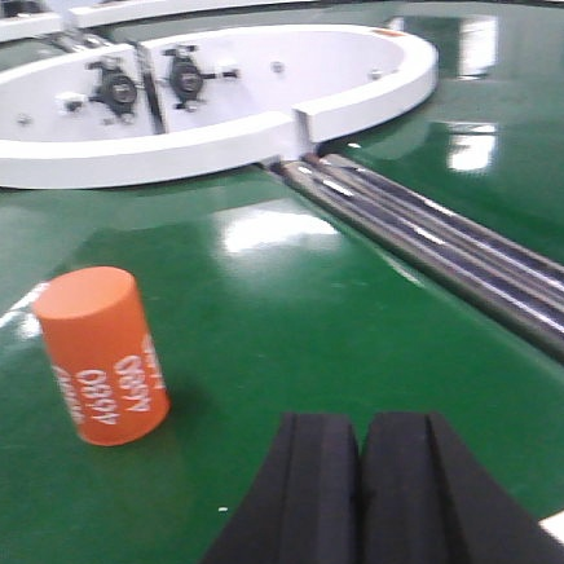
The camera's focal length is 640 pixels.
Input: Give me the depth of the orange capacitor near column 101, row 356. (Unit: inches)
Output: Around 11.5 in
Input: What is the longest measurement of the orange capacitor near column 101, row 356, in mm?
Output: Around 89 mm
